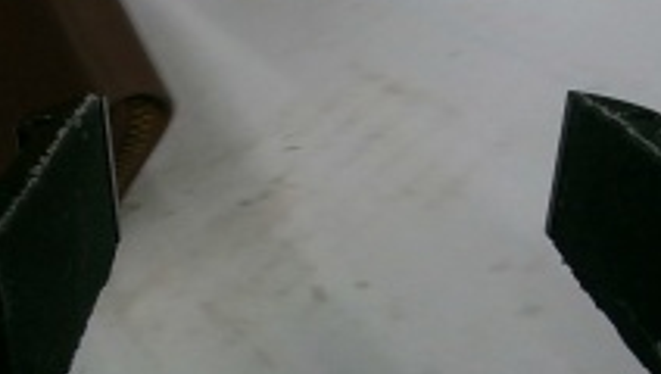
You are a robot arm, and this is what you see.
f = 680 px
(1) Depth estimate for pixel (126, 344), please. Tell me briefly.
Solution: 18.8cm or so.
(2) Depth estimate for pixel (656, 188), please. Tell me briefly.
Solution: 9.2cm or so.
(3) Depth estimate for pixel (185, 85), please. Tell me briefly.
Solution: 25.9cm or so.
(4) Depth estimate for pixel (406, 294), please. Tell me briefly.
Solution: 18.8cm or so.
(5) Depth estimate for pixel (347, 88), please. Tell me briefly.
Solution: 24.5cm or so.
(6) Depth estimate for pixel (279, 104), please. Tell me briefly.
Solution: 24.5cm or so.
(7) Could you estimate how far pixel (512, 107) is from the camera? Tell me briefly.
Solution: 22.9cm from the camera.
(8) how far is it pixel (279, 104) to pixel (347, 88)
Tell me briefly.
Solution: Around 2.5cm, point to point.
